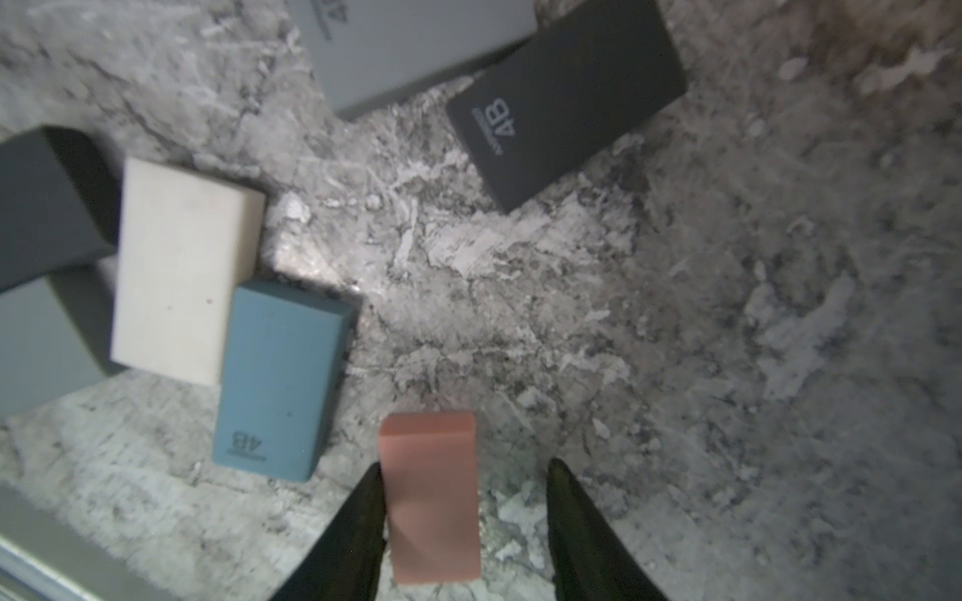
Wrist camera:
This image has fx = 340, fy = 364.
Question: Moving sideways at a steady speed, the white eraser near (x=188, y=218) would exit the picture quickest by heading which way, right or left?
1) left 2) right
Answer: 1

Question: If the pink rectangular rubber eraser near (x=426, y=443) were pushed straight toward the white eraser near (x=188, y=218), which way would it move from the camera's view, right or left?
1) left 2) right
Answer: 1

